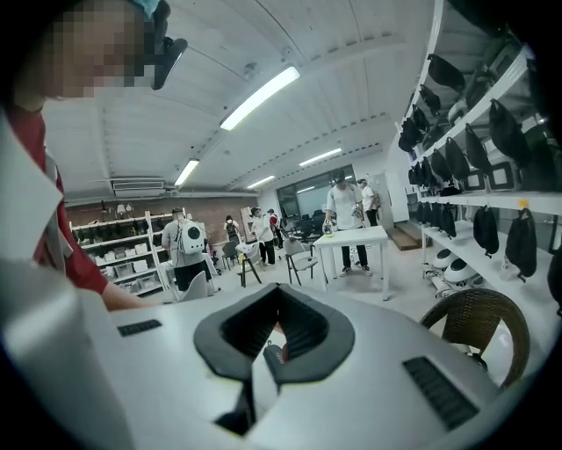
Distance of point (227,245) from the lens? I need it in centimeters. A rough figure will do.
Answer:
~345 cm
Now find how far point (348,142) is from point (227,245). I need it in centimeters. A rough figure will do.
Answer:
~456 cm
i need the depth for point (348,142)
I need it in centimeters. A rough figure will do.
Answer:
~335 cm
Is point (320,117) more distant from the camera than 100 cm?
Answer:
yes
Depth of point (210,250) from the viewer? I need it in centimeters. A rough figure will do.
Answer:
~378 cm
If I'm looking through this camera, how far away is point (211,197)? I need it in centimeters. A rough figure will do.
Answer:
~448 cm
